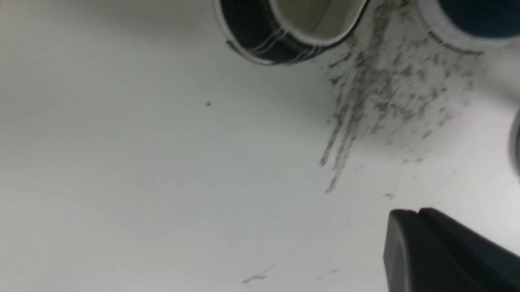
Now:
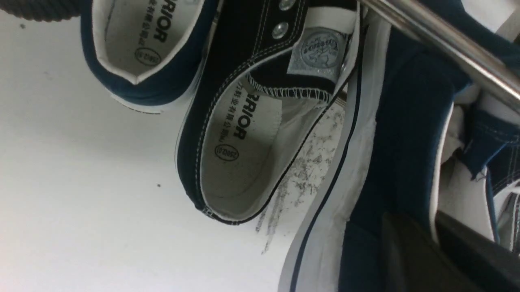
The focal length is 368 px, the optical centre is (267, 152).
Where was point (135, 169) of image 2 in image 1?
[177, 85]
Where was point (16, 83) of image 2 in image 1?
out of view
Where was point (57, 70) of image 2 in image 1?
out of view
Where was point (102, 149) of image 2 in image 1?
[140, 59]
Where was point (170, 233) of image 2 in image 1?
[219, 163]
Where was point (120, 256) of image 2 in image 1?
[162, 188]
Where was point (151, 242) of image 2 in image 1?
[198, 173]
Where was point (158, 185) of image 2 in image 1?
[205, 104]
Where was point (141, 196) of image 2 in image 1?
[185, 118]
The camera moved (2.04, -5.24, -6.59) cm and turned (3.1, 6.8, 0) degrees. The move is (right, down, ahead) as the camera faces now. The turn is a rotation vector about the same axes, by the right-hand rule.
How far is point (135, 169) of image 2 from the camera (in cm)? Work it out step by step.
Same point in image 1: (177, 85)
Lens distortion: small
Without the rotation = (177, 85) rotated by (-3.1, -6.8, 0) degrees = (130, 103)
Disparity in y = 103 - 169 = -66 px
Pixels from centre = 103 - 152 = -49 px
Depth = (focal length * move down - pixels from centre * move ahead) / disparity = (368 * (-5.24) - (-49) * (-6.59)) / (-66) = (-1928.32 - 322.91) / (-66) = -2251.23 / (-66) = 34.1 cm
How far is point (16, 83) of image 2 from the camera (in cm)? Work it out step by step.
Same point in image 1: out of view, so can't triangulate
Depth by eye ~ 32.7 cm
